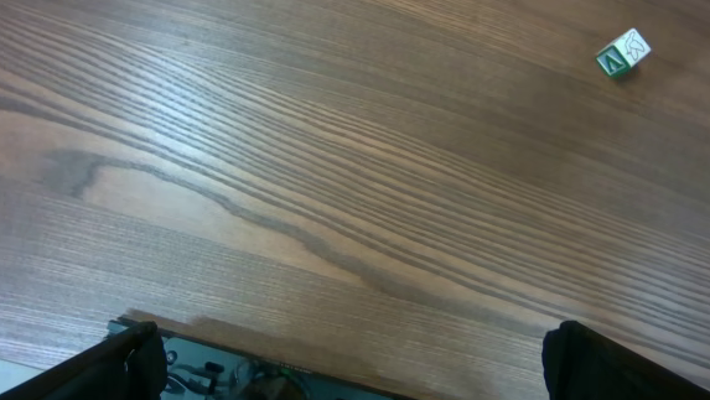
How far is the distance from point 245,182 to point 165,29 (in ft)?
0.536

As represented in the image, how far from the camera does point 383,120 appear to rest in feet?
1.269

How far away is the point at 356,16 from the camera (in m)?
0.396

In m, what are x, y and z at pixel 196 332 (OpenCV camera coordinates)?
(-0.138, 0.116, 0.352)

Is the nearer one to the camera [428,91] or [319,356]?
[319,356]

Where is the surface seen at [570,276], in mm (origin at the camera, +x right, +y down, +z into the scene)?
(211, 75, 387)

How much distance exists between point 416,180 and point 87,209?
11.65 inches

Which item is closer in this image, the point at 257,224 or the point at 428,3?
the point at 257,224

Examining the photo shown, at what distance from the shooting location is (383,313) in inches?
14.48

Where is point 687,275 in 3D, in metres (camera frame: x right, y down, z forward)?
(0.339, 0.077, 0.399)

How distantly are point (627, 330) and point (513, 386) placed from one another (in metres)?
0.130

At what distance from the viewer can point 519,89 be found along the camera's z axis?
403mm

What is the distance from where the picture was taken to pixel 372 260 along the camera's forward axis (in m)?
0.372

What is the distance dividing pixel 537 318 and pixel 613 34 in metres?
0.311

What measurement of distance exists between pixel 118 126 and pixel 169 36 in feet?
0.315

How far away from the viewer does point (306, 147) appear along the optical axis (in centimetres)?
37.7

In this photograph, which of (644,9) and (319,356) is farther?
(644,9)

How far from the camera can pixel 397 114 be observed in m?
0.389

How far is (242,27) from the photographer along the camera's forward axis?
0.384 meters

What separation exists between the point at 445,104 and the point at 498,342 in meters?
0.234

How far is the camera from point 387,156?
1.258 feet
